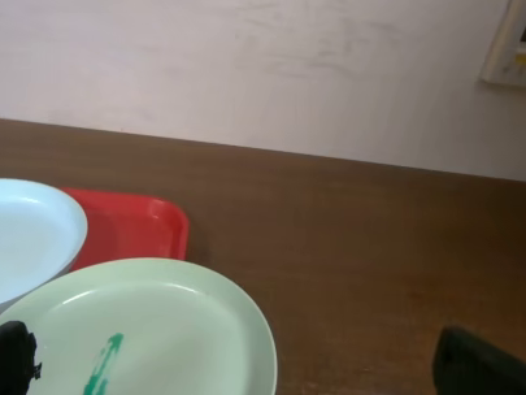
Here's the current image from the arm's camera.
Where along the depth axis is the white plate at pixel x=155, y=352, counting from the camera?
Answer:
around 27.7 cm
Compute the lateral displacement of the white plate at pixel x=155, y=352 from the center of the fingertips.
Answer:
left by 5.1 cm
Find the gripper-frame vertical offset from the pointing axis to the white plate at pixel x=155, y=352.
Answer:
down by 14.1 cm
